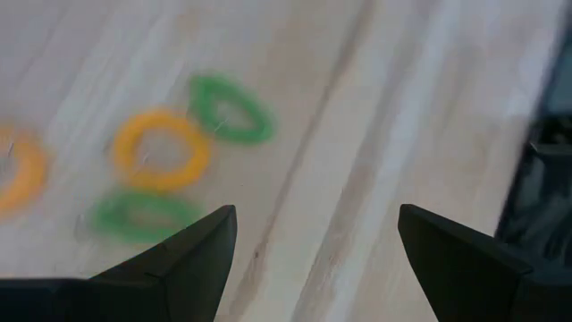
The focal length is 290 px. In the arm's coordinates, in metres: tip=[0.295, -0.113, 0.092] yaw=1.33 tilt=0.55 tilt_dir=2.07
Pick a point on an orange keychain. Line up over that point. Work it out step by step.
Orange keychain: at (141, 177)
Spot straight below the gripper: (247, 194)
Gap right in the image: about -0.063 m
Gap up in the image: about 0.012 m
Image right, in the arm's axes = (cos(yaw), sin(yaw)) = (cos(1.33), sin(1.33)) = (0.238, 0.971)
Image up, in the arm's axes = (-sin(yaw), cos(yaw)) = (-0.971, 0.238)
Move = gap right * image right + gap up * image up = -0.063 * (0.238, 0.971) + 0.012 * (-0.971, 0.238) = (-0.027, -0.058) m
Goal = tip + move = (0.295, -0.113) + (-0.027, -0.058) = (0.268, -0.171) m
Length of the move = sqrt((-0.027)^2 + (-0.058)^2) = 0.064 m
Lined up before moving (within 0.02 m)? 0.064 >= 0.02, so no
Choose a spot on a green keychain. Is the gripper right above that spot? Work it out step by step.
Green keychain: at (213, 89)
Spot straight below the gripper: (247, 194)
Gap right in the image: about -0.023 m
Gap up in the image: about 0.068 m
Image right, in the arm's axes = (cos(yaw), sin(yaw)) = (cos(1.33), sin(1.33)) = (0.238, 0.971)
Image up, in the arm's axes = (-sin(yaw), cos(yaw)) = (-0.971, 0.238)
Move = gap right * image right + gap up * image up = -0.023 * (0.238, 0.971) + 0.068 * (-0.971, 0.238) = (-0.072, -0.006) m
Goal = tip + move = (0.295, -0.113) + (-0.072, -0.006) = (0.223, -0.119) m
Length of the move = sqrt((-0.072)^2 + (-0.006)^2) = 0.072 m
Lined up (within 0.02 m)? 0.072 >= 0.02, so no
